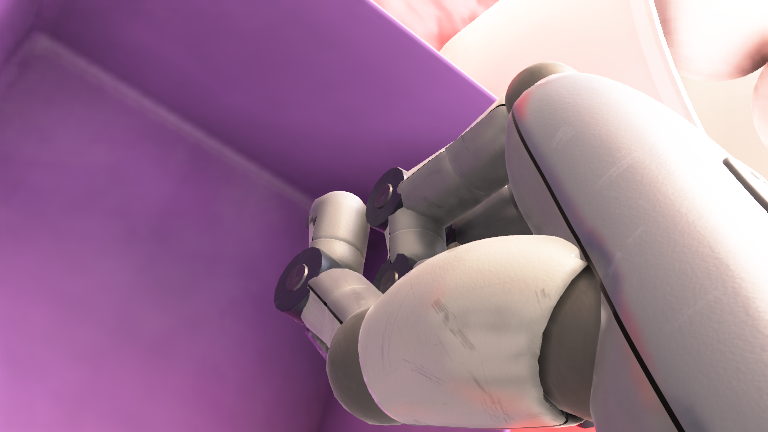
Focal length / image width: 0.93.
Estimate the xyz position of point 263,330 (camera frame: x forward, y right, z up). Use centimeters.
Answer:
(30.4, -5.1, -4.9)

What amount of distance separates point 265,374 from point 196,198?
0.263 feet

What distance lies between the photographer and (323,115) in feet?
0.944

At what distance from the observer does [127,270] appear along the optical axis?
278mm

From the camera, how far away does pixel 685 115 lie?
280 millimetres

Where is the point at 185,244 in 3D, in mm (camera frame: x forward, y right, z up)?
(296, -82, -12)

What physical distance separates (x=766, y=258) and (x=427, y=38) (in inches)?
14.61

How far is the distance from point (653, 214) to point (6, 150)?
247 mm

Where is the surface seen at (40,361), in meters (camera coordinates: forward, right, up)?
(0.249, -0.120, -0.051)

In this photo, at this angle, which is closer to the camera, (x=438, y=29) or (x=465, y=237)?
(x=465, y=237)

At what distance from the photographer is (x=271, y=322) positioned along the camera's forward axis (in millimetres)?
307

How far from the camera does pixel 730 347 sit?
0.077m

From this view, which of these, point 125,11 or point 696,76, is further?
point 696,76

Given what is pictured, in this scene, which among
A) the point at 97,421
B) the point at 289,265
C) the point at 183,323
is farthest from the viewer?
the point at 183,323

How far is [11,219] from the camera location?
0.850 feet

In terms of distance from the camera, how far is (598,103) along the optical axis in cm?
11.9

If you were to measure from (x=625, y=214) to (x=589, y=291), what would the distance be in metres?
0.012

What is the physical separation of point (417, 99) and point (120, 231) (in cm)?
12.7

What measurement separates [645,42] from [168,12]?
187 mm

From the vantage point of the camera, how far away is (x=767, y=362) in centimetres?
7.5

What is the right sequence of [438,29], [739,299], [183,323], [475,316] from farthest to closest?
[438,29] > [183,323] > [475,316] > [739,299]

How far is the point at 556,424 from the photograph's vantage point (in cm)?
10.3

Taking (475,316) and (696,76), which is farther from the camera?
(696,76)
